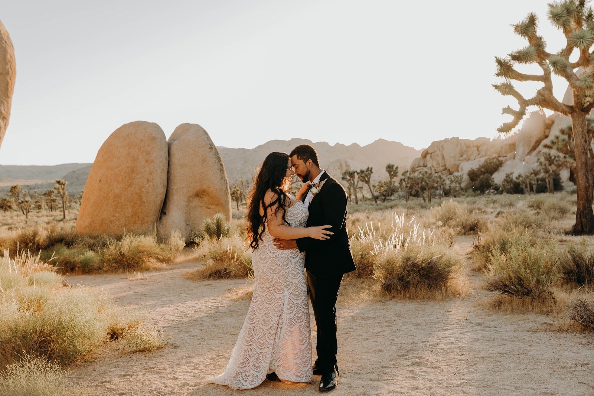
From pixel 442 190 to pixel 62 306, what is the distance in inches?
2001

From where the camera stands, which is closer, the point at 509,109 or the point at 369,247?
the point at 369,247

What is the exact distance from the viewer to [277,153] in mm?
3943

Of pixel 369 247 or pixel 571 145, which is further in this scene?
pixel 571 145

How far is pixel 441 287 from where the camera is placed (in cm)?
745

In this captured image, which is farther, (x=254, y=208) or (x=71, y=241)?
(x=71, y=241)

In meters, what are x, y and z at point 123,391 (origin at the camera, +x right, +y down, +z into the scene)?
(-1.66, 1.85, 3.97)

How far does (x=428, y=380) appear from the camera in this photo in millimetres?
4031

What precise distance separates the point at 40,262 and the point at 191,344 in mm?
7100

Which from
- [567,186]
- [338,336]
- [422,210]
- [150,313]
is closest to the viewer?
[338,336]

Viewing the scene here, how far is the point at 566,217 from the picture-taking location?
18188 mm

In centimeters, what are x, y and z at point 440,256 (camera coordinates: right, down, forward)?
(270, 110, 781)

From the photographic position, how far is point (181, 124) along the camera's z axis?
1583 centimetres

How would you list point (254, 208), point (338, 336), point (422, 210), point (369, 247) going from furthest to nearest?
point (422, 210), point (369, 247), point (338, 336), point (254, 208)

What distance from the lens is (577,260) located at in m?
7.24

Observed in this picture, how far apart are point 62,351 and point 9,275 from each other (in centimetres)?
294

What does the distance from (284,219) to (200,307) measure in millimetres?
4251

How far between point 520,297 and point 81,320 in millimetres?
6069

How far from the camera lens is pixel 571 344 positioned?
472 centimetres

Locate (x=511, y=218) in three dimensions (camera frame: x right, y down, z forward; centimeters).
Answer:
(793, 74, 1538)

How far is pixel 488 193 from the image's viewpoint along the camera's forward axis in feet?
154

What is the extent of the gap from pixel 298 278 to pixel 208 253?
23.3ft

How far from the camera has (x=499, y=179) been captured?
164 ft
